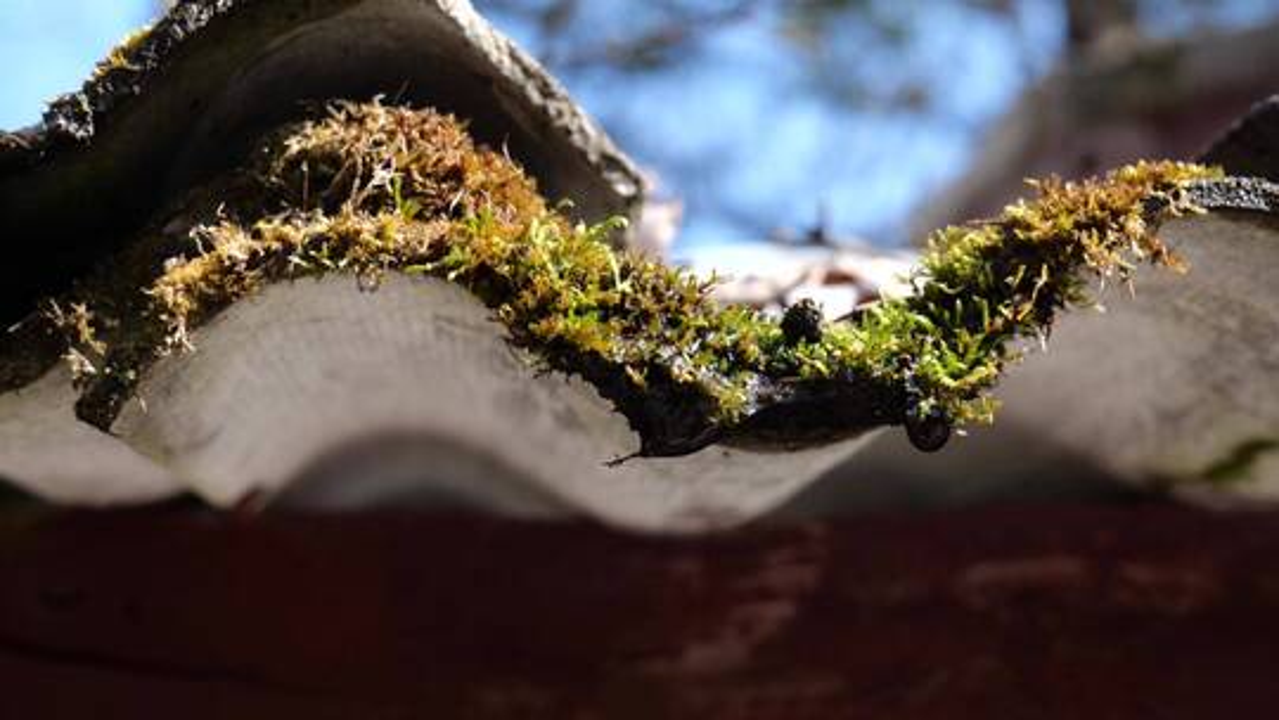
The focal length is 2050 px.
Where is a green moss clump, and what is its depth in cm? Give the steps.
Pixel: (609, 292)
Edges: (60, 301), (1168, 264)
Apparent size = √((1168 − 60)² + (301 − 264)²) = 1109 px
True size ≈ 20.5 cm
Distance = focal length × true size ÷ apparent size = 2050 × 20.5 ÷ 1109 = 37.9 cm
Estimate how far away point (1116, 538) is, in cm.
48.3
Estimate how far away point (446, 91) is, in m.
0.430
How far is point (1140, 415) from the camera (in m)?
0.471
